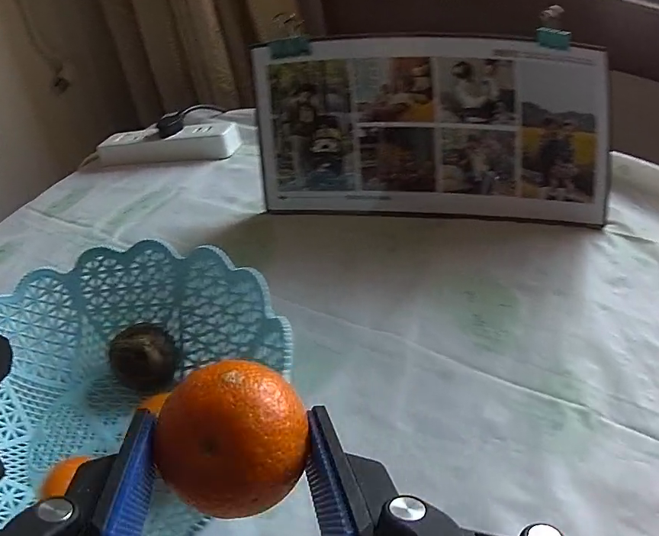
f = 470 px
In camera coordinates, the surface at [12, 42] has a depth of 25.0 inches.
The surface at [125, 276] is at a depth of 10.9 inches.
distance from the surface at [152, 327] to the surface at [589, 349] is roughly 10.3 inches
The z-distance from the camera to the surface at [589, 349] is 9.9 inches.
The range from the camera to the surface at [81, 491] is 2.9 inches.
As for the surface at [152, 327] and the surface at [287, 104], the farther away is the surface at [287, 104].
Measured from the camera, the surface at [329, 150] is 14.8 inches away.
